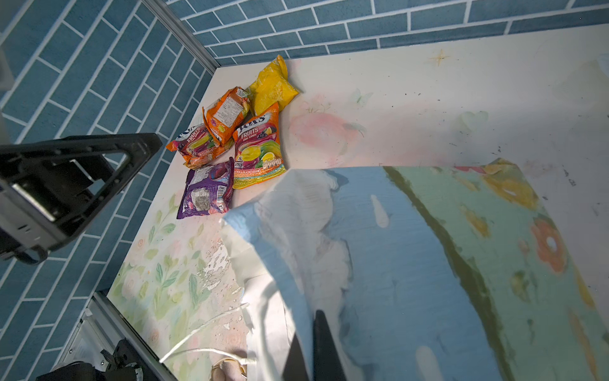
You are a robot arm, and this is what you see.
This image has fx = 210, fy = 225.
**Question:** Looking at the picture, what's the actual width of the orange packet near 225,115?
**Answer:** Approx. 7.9 centimetres.

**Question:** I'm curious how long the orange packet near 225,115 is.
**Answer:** Approx. 12.6 centimetres.

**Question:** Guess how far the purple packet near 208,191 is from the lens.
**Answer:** Approx. 47.0 centimetres.

